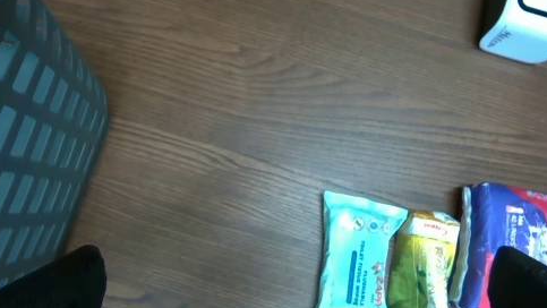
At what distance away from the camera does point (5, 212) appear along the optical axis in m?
0.25

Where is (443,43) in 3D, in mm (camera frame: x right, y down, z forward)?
(213, -138, 444)

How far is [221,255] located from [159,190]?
0.311 feet

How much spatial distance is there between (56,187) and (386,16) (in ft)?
1.32

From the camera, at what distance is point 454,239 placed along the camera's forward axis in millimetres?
361

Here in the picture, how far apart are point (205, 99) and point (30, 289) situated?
1.174 ft

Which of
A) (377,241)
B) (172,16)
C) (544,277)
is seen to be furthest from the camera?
(172,16)

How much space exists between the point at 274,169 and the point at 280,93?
0.290 ft

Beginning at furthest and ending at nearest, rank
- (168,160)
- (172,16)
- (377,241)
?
(172,16), (168,160), (377,241)

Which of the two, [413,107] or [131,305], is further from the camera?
[413,107]

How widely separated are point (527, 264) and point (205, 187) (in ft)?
1.14

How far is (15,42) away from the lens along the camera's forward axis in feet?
0.67

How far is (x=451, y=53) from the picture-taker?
44.2cm

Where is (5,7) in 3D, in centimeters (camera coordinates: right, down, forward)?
(-13.5, -7.4, 18.7)

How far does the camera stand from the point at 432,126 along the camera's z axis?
42.5cm

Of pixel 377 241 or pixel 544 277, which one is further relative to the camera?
pixel 377 241

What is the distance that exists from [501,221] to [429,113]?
0.464ft

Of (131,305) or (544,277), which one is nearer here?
(544,277)

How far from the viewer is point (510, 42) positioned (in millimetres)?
415

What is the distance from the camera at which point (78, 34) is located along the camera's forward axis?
1.391ft

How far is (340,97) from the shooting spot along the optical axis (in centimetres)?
42.5

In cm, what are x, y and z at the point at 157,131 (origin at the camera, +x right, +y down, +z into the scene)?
(-12.6, -2.5, 40.9)

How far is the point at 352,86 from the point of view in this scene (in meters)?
0.43
